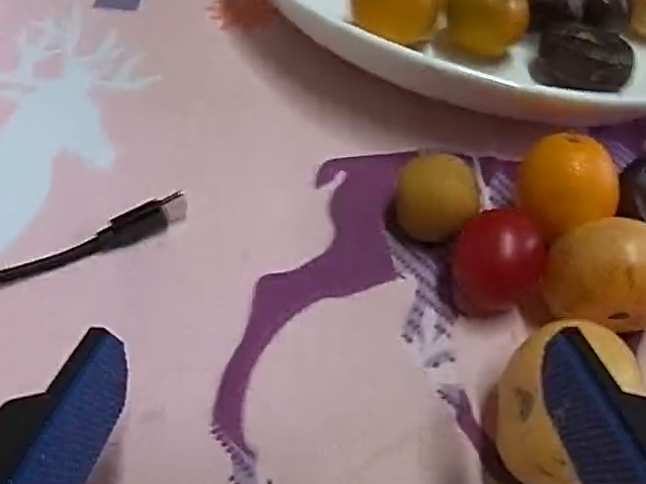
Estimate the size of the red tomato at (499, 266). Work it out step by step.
True size ~ 3.1 cm
Endpoints: (499, 208), (499, 314)
Size in the image = 314 - 208 = 106 px
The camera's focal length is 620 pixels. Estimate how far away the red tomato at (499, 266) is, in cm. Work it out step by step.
Depth = focal length * true size / size in the image = 620 * 3.1 / 106 = 18.1 cm
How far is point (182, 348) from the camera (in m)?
0.16
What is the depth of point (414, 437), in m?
0.15
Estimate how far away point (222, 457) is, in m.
0.14
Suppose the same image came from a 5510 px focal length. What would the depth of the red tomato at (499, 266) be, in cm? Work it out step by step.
Depth = focal length * true size / size in the image = 5510 * 3.1 / 106 = 161.1 cm
